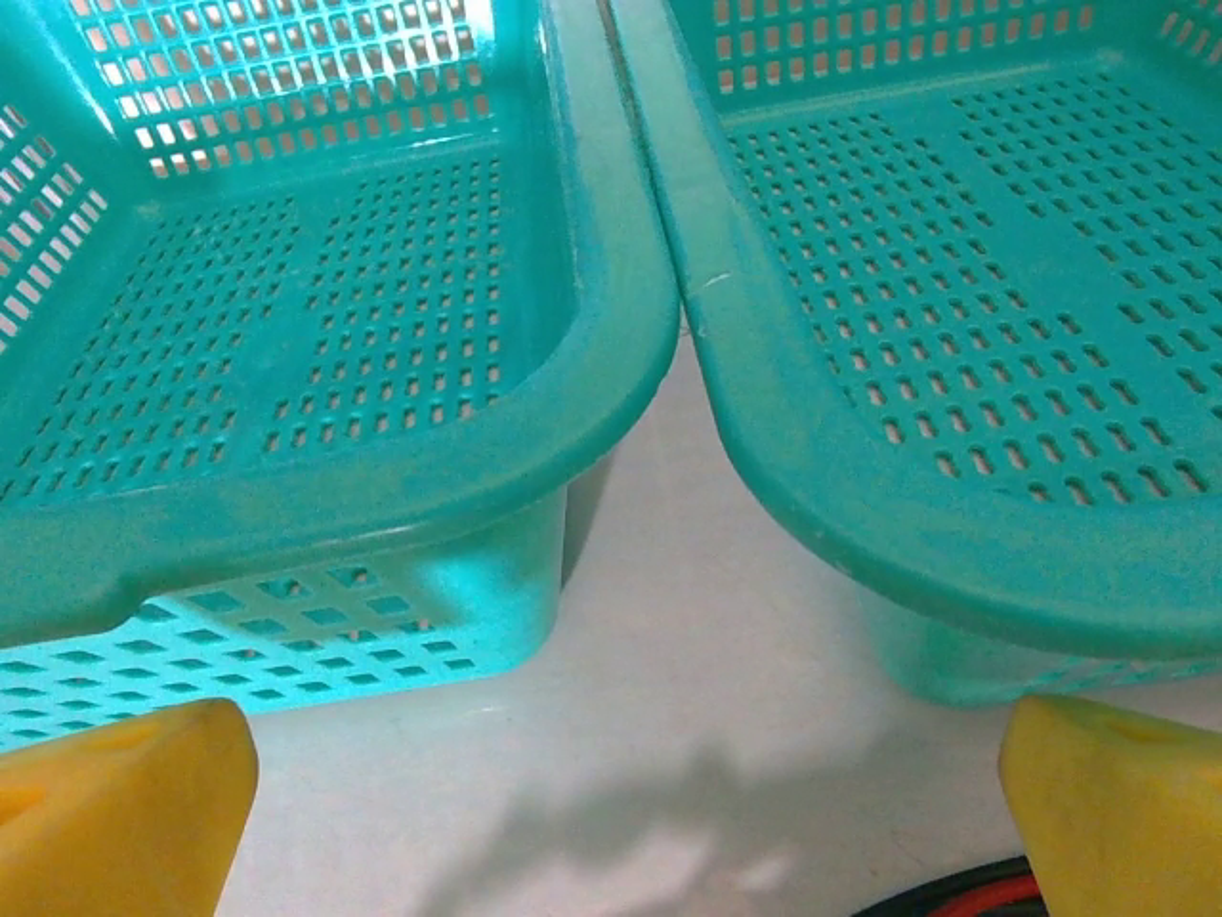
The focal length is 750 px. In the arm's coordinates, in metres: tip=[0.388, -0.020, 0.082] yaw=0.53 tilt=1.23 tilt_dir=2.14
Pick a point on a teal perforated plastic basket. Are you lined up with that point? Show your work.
Teal perforated plastic basket: at (944, 211)
Spot straight below the gripper: (668, 889)
Offset right in the picture ≈ 0.112 m
Offset up in the picture ≈ 0.213 m
Picture right, in the arm's axes = (cos(yaw), sin(yaw)) = (cos(0.53), sin(0.53)) = (0.863, 0.506)
Picture up, in the arm's axes = (-sin(yaw), cos(yaw)) = (-0.506, 0.863)
Move = offset right × picture right + offset up × picture up = 0.112 × (0.863, 0.506) + 0.213 × (-0.506, 0.863) = (-0.011, 0.240) m
Goal = tip + move = (0.388, -0.020) + (-0.011, 0.240) = (0.377, 0.220) m
Distance to move = √((-0.011)² + 0.240²) = 0.240 m
Lined up (within 0.02 m)? 0.240 ≥ 0.02, so no
